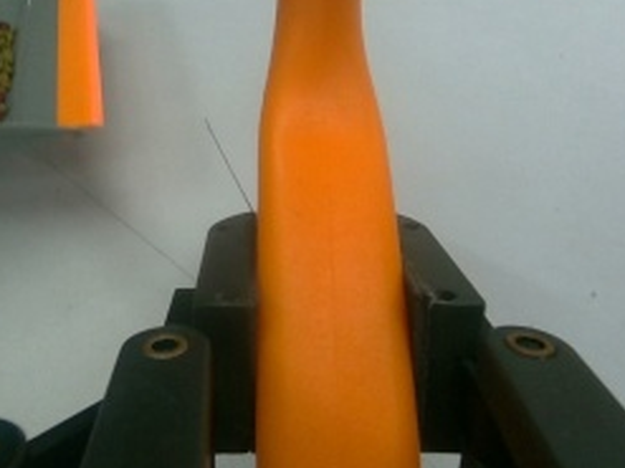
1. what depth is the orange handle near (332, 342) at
Around 7.9 cm
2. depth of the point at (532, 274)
Around 20.8 cm
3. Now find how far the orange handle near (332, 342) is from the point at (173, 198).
Around 18.3 cm
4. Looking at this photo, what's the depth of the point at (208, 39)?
Around 31.7 cm
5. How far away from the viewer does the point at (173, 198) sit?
Around 24.7 cm
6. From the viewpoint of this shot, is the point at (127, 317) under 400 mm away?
Yep
